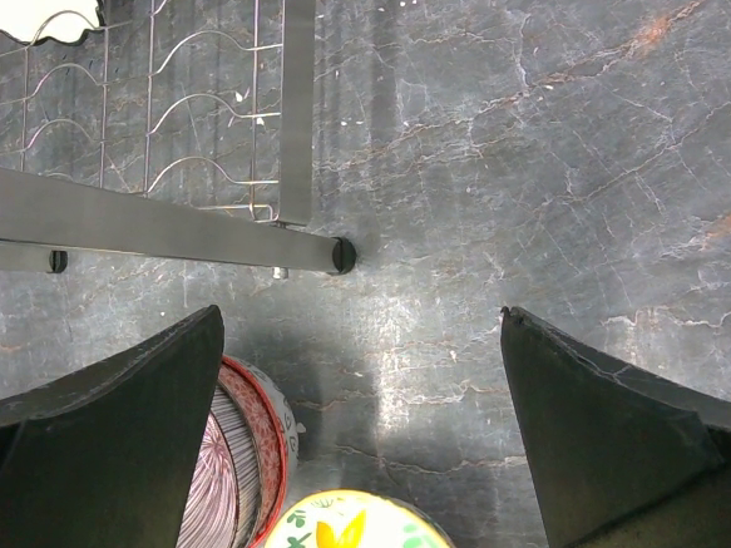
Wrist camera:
hey which is further back, point column 211, row 191 or point column 305, row 250
Point column 211, row 191.
what depth is point column 172, row 381 at
[m]
0.111m.
Between point column 21, row 517 and point column 534, row 83, which is nearer the lens?
Point column 21, row 517.
closer one? point column 186, row 370 / point column 504, row 479
Point column 186, row 370.
